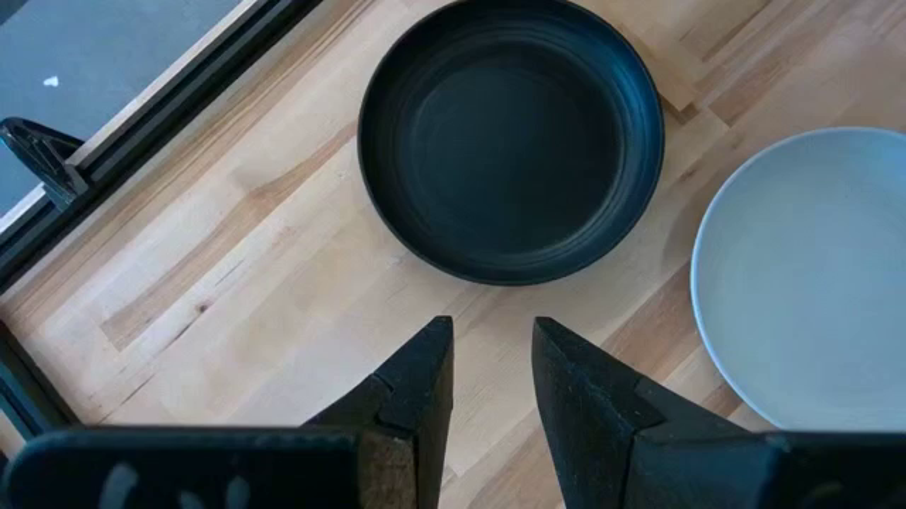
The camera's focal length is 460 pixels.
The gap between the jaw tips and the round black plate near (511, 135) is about 9.2 inches.
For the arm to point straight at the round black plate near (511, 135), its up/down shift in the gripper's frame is 1.1 inches up.
